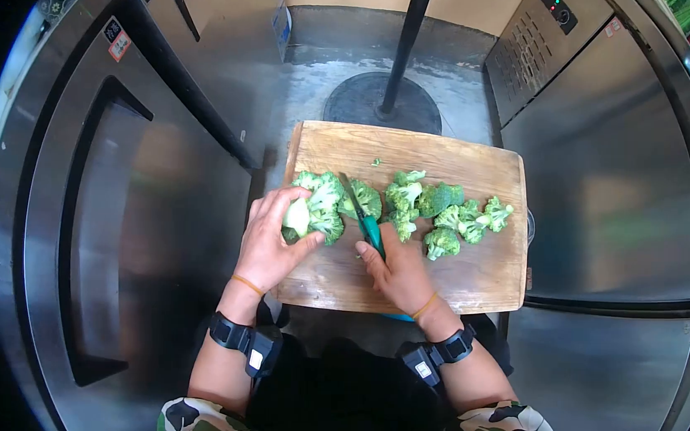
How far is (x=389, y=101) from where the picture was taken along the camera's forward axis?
29.12 inches

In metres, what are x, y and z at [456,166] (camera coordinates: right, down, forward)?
(0.213, -0.095, 0.453)

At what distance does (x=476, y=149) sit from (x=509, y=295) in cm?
30.4

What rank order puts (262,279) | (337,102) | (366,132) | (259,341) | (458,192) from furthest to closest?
(337,102)
(366,132)
(458,192)
(262,279)
(259,341)

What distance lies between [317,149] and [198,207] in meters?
0.296

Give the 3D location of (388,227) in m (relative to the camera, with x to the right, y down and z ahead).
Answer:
(0.055, 0.015, 0.321)

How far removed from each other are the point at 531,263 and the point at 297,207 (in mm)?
638

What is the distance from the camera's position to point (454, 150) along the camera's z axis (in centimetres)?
46.2

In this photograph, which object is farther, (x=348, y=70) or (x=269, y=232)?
(x=348, y=70)

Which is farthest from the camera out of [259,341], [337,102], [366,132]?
[337,102]

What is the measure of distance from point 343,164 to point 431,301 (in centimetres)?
28.1

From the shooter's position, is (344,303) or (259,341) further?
(344,303)

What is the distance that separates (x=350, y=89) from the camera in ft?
2.791

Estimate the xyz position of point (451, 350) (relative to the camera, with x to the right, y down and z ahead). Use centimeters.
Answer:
(12.3, 16.3, 25.6)

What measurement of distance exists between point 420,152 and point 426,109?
19.58 inches

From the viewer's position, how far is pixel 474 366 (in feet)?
0.802

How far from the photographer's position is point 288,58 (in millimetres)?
895

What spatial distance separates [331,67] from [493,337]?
104.1cm

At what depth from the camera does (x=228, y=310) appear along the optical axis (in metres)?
0.255

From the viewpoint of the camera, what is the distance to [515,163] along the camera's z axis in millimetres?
459

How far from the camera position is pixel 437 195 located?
386mm

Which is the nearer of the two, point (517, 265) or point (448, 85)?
point (517, 265)

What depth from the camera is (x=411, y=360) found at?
265mm
